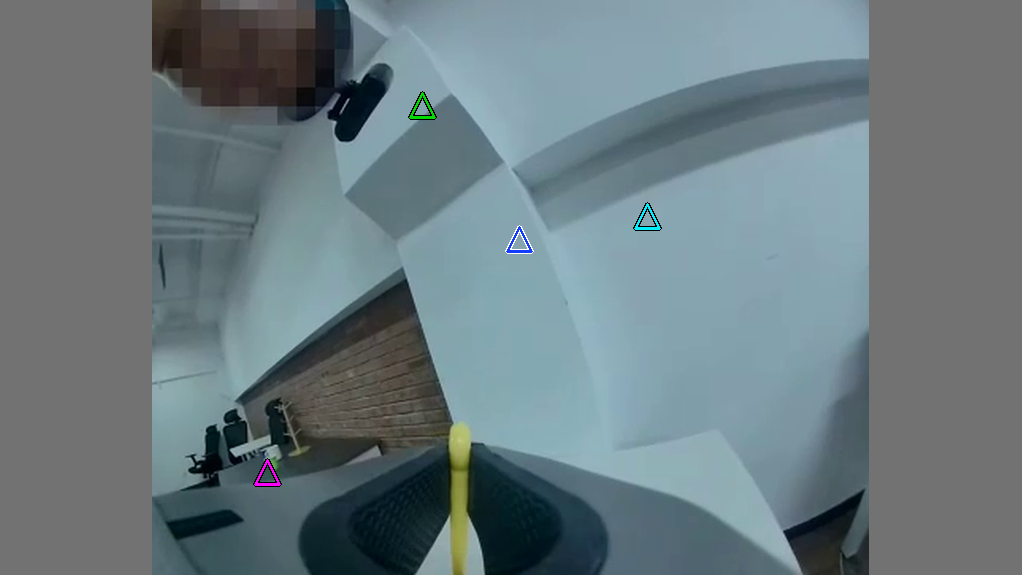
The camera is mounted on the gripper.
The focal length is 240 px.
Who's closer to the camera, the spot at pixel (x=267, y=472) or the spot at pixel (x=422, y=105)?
The spot at pixel (x=422, y=105)
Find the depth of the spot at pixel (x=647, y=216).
60.5 cm
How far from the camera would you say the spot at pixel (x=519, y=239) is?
54.9 cm
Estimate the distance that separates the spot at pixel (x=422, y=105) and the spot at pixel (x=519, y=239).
38.1 cm
